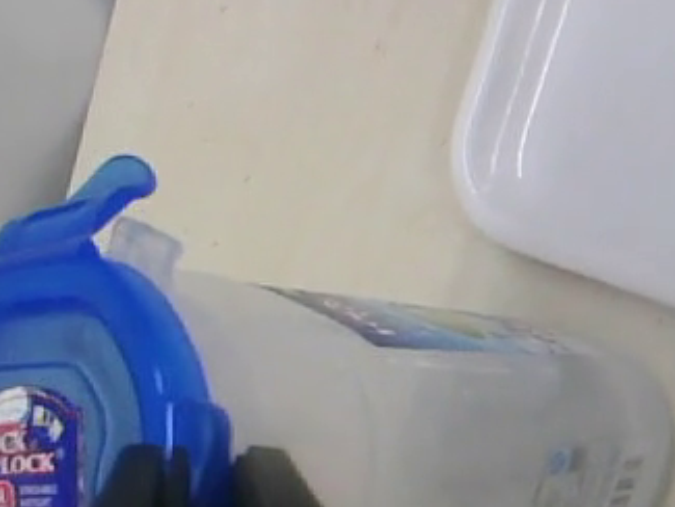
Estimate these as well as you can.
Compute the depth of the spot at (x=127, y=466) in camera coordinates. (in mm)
112mm

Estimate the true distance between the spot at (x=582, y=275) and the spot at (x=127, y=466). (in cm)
20.2cm

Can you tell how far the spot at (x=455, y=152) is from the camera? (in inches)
12.4in

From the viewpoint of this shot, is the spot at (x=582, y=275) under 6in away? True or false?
false

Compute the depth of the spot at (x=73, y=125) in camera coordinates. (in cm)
46.3cm

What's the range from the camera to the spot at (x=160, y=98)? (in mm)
424mm

